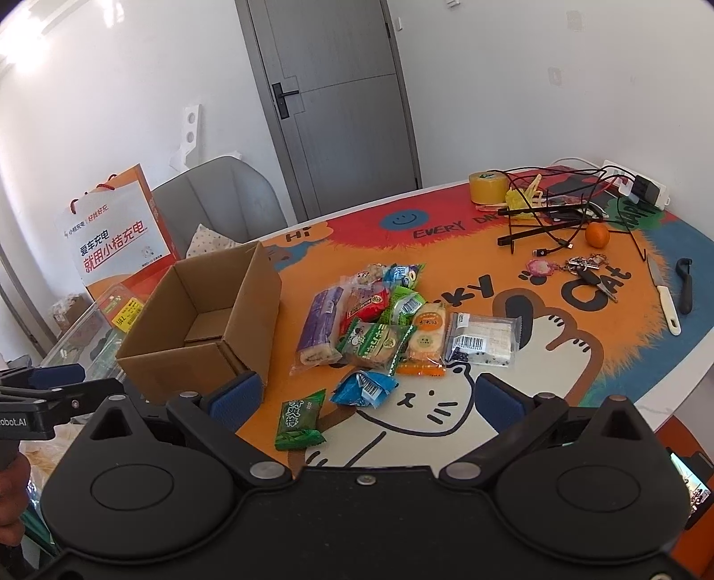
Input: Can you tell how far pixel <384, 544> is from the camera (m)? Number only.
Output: 0.040
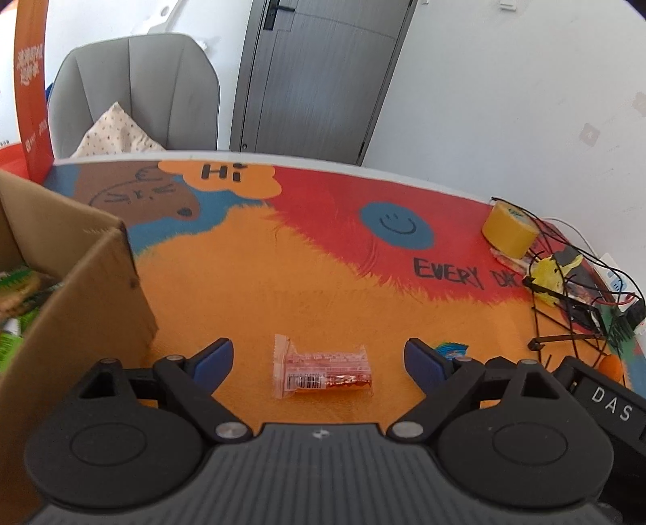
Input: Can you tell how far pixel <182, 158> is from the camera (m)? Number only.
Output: 0.344
